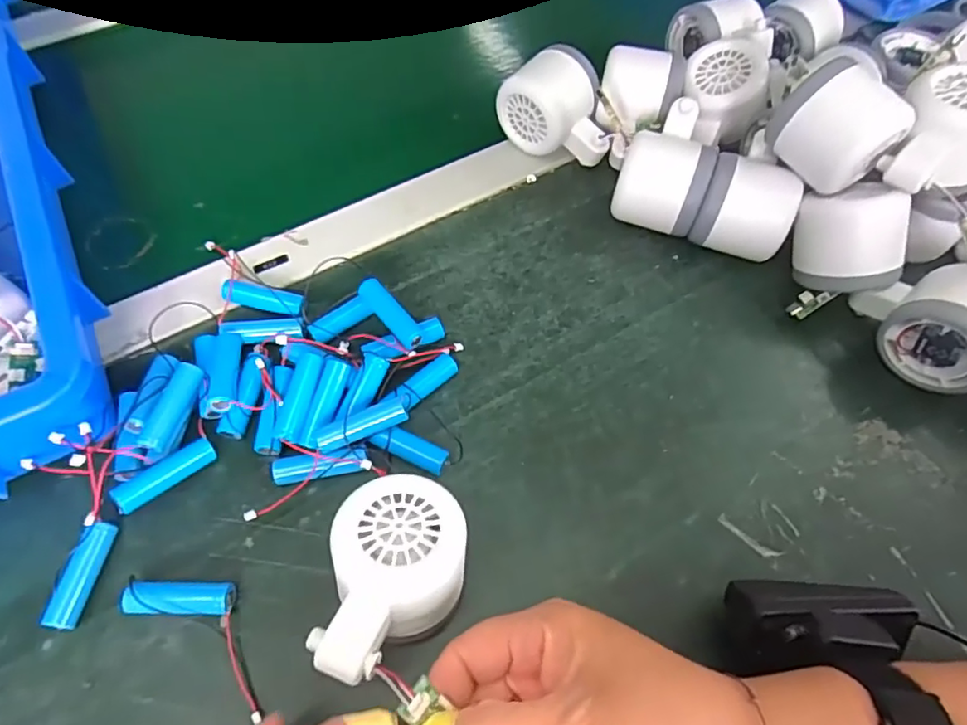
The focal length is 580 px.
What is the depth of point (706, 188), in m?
0.355
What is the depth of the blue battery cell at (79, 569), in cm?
28.5
